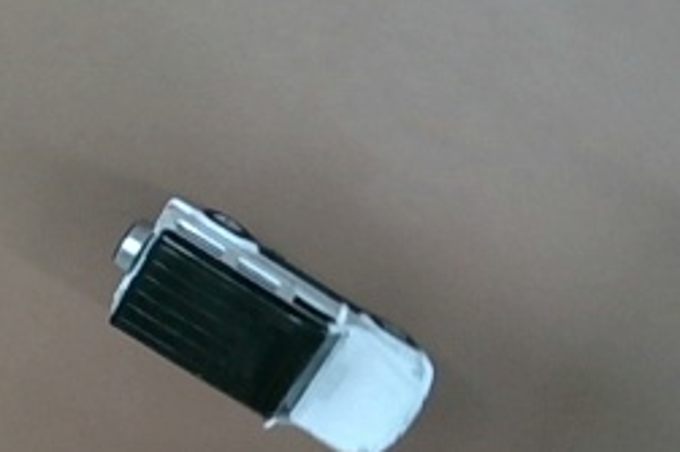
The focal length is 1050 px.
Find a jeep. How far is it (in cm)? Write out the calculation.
Pixel: (266, 331)
Opposite edges: (123, 241), (409, 427)
Apparent size = sqrt((409 - 123)^2 + (427 - 241)^2) = 341 px
Real size ≈ 12.7 cm
Distance from the camera = focal length * real size / apparent size = 1050 * 12.7 / 341 = 39.1 cm
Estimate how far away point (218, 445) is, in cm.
45.1
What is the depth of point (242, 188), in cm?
42.2
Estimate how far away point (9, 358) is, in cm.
44.8
